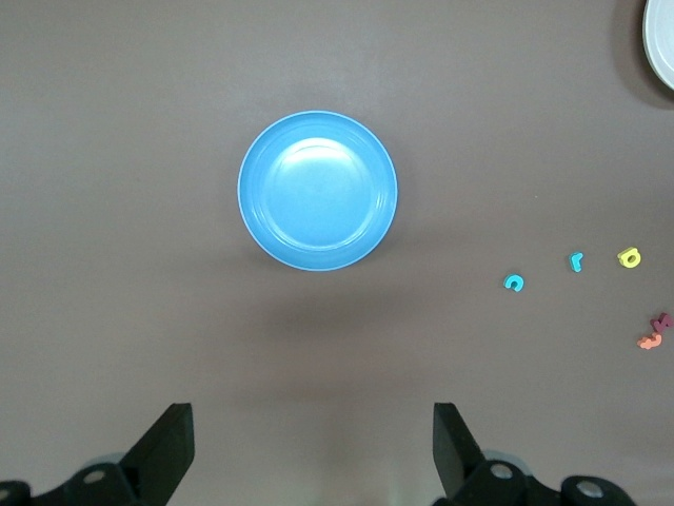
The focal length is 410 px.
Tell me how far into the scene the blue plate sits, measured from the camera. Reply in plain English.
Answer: Judging by eye, the blue plate is 52.3 centimeters from the camera.
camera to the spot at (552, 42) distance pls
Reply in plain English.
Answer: In this image, the depth of the spot at (552, 42) is roughly 49.2 centimeters.
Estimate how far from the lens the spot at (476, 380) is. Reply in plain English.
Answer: From where the picture was taken, the spot at (476, 380) is about 59.7 centimeters away.
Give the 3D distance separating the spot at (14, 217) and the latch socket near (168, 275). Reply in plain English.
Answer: There isn't a latch socket in this view.
